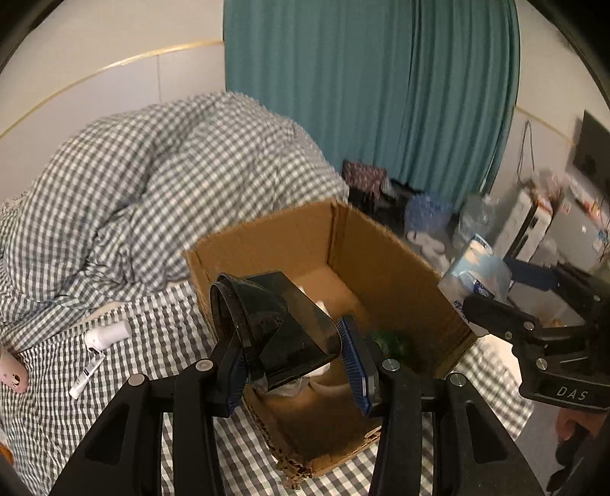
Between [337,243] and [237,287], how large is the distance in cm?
28.6

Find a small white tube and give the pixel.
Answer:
(87, 376)

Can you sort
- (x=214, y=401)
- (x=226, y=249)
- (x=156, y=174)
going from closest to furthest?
(x=214, y=401) → (x=226, y=249) → (x=156, y=174)

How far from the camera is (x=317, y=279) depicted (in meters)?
0.415

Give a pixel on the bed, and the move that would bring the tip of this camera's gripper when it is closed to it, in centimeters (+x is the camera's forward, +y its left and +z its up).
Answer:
(114, 382), offset (13.1, 29.6, -16.3)

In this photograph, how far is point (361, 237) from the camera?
0.317m

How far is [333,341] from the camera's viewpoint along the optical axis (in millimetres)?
107

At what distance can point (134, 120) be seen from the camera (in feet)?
0.945

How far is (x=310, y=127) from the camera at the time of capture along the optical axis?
140.6 centimetres

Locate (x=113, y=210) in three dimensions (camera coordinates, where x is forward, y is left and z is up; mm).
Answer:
(300, 305, 85)

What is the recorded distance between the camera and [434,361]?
252mm

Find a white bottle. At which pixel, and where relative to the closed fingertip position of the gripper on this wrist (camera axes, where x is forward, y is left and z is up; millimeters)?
[107, 334], offset (165, 326, -92)

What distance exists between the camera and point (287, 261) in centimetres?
37.6

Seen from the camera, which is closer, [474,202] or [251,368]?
[251,368]

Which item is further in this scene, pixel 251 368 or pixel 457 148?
pixel 457 148

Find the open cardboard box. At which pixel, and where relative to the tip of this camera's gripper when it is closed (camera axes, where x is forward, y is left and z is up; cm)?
(336, 267), offset (28.4, -7.2, 2.3)

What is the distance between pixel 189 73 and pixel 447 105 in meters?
1.859

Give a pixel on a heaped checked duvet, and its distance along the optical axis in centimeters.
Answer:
(172, 183), 34.7 centimeters

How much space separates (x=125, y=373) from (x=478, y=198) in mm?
1910

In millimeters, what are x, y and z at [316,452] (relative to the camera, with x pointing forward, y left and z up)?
(215, -25, -232)

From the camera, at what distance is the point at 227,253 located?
0.305m

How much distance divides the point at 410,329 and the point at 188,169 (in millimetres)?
434
